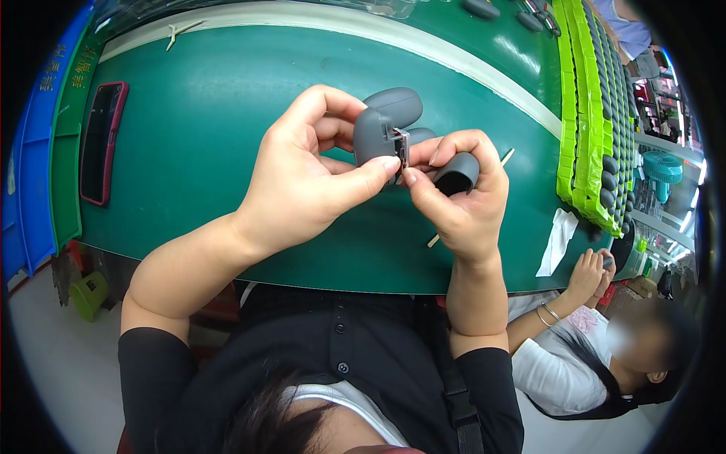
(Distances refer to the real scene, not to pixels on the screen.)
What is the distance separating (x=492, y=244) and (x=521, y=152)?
0.210 metres

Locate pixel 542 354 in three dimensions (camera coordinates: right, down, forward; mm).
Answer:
(366, 234, 299)

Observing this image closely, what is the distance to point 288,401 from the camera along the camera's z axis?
0.143 meters

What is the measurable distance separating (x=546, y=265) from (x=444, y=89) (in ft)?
1.275

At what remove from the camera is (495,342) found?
25.3 centimetres

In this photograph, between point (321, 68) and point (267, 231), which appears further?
point (321, 68)

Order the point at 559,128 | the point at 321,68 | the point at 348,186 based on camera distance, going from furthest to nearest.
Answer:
the point at 559,128
the point at 321,68
the point at 348,186

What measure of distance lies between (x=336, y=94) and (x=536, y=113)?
0.339 meters

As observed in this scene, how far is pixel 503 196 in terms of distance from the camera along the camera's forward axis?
0.147 m

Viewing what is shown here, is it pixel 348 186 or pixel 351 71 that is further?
pixel 351 71

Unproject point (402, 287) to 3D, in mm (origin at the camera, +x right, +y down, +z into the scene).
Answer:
(59, 65, 284)

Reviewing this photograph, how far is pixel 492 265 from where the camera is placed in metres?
0.202

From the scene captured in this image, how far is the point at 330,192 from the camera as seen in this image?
5.26 inches

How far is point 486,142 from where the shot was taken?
0.132 metres

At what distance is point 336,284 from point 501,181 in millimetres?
205

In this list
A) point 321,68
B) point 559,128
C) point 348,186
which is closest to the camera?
point 348,186

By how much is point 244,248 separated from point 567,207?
0.523 m

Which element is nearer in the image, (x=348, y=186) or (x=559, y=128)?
(x=348, y=186)

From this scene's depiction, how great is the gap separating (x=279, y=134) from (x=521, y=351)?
522 millimetres

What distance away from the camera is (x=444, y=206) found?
0.521 ft

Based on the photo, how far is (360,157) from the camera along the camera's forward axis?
0.152m

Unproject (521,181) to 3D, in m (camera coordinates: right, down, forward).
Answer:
(0.257, -0.084, 0.288)

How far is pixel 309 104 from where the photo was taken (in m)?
0.122
